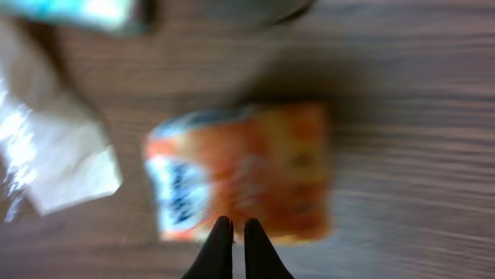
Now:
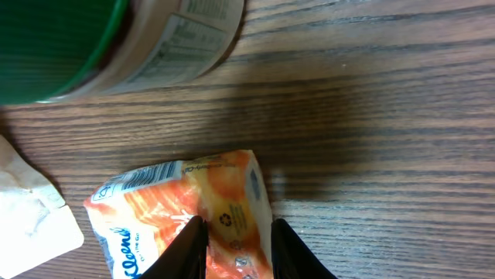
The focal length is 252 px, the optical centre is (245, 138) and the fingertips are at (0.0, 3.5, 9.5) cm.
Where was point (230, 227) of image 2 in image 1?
[296, 170]
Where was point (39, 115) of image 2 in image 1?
[96, 50]
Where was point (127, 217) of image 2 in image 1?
[187, 156]
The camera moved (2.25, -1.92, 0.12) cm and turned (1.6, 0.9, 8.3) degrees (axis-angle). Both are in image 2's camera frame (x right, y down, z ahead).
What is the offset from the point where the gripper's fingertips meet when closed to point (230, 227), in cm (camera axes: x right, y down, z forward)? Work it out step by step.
In image 1: (296, 170)
Lens distortion: small
Corrected for the turn = (296, 170) rotated by (-1.6, -0.9, -8.3) degrees = (297, 170)
Shift in x = 297 - 230 = 67 px
Pixels from centre = 297 - 245 = 52 px
Depth = (focal length * move right - pixels from centre * move ahead) / shift = (252 * 2.25 - 52 * 0.12) / 67 = (567 - 6.24) / 67 = 560.76 / 67 = 8.4 cm
Right of the camera = (x - centre x) * depth / focal length = (230 - 245) * 8.4 / 252 = -0.5 cm
Down from the camera = (y - centre y) * depth / focal length = (227 - 138) * 8.4 / 252 = 3.0 cm
From the fingertips = (right, down, depth) - fingertips = (-0.5, 3.0, 8.4) - (0.0, 3.5, 9.5) = (-0.5, -0.5, -1.1) cm
Between the fingers? yes
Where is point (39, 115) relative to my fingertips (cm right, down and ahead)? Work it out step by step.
In image 1: (96, 50)
Lens distortion: small
Corrected for the turn = (96, 50) rotated by (-1.6, -0.9, -8.3) degrees = (81, 80)
Shift in x = 81 - 39 = 42 px
Pixels from centre = 81 - 245 = -164 px
Depth = (focal length * move right - pixels from centre * move ahead) / shift = (252 * 2.25 - (-164) * 0.12) / 42 = (567 - (-19.68)) / 42 = 586.68 / 42 = 14.0 cm
Right of the camera ~ -11.6 cm
Down from the camera ~ -1.3 cm
From the fingertips = (right, down, depth) - fingertips = (-11.6, -1.3, 14.0) - (0.0, 3.5, 9.5) = (-11.6, -4.8, 4.5) cm
Between the fingers? no
